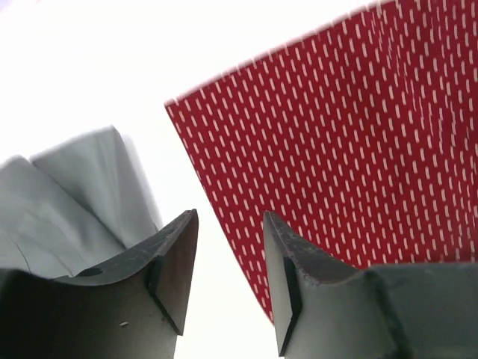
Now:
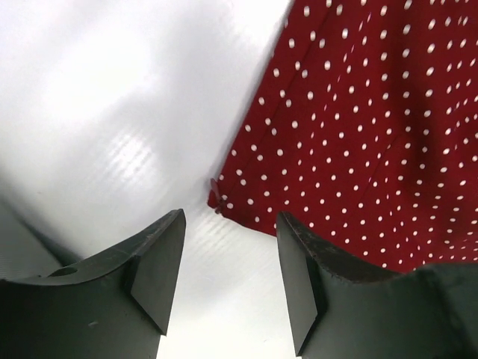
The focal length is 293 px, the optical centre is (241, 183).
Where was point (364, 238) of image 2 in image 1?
hidden
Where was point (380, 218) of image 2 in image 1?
hidden
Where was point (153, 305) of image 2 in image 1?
on the gripper
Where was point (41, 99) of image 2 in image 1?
[184, 160]
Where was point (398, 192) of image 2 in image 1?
hidden
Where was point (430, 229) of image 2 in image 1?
hidden
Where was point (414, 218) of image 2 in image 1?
hidden
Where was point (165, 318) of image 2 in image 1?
on the gripper
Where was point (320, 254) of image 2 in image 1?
on the gripper
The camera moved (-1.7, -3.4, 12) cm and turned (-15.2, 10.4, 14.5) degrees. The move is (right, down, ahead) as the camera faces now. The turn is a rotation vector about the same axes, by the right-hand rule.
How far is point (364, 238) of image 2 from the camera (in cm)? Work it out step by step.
In image 1: hidden, so can't triangulate
Estimated depth ≈ 21.7 cm
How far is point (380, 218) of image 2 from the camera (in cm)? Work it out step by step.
In image 1: hidden, so can't triangulate
Estimated depth ≈ 21.3 cm
